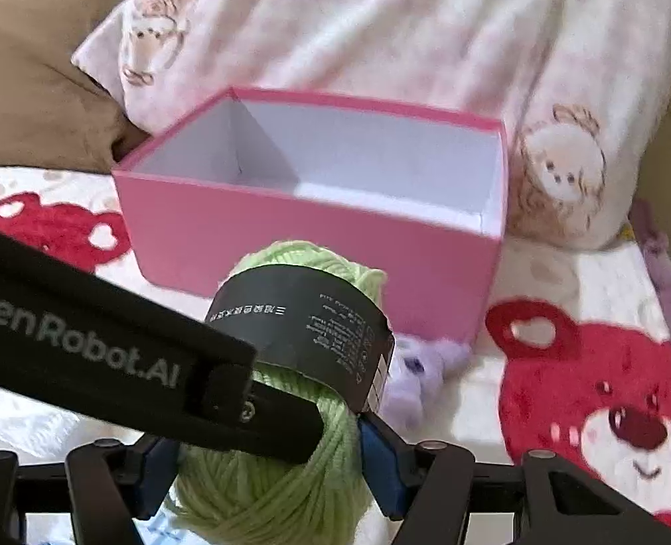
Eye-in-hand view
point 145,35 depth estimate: 19.5 in
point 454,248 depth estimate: 11.1 in
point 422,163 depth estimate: 18.3 in
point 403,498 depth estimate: 3.7 in
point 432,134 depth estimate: 17.5 in
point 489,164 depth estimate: 17.3 in
